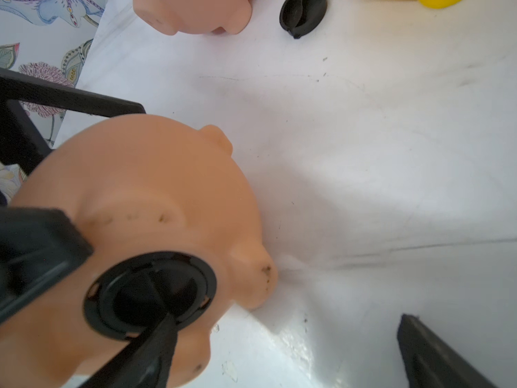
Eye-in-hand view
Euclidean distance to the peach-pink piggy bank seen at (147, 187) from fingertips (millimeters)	73
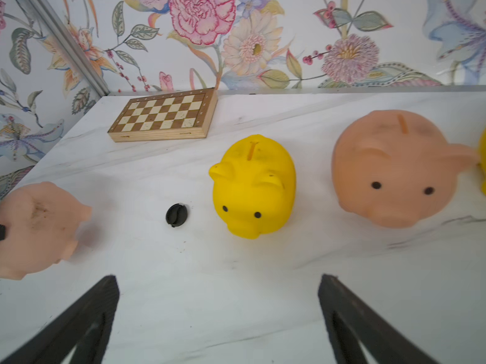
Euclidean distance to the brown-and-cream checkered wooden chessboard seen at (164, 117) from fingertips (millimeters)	412
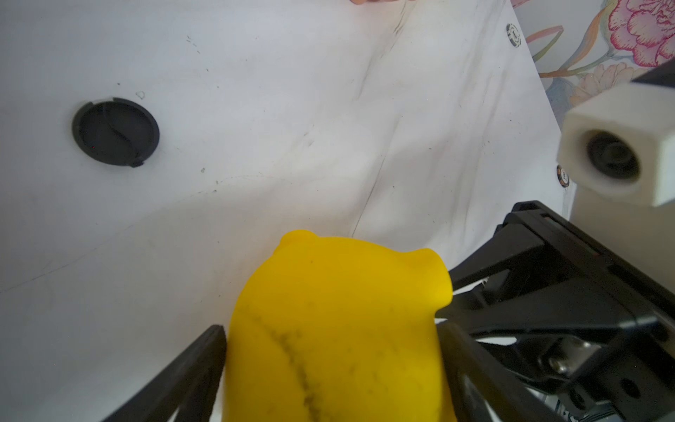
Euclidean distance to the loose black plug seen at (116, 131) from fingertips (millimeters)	151
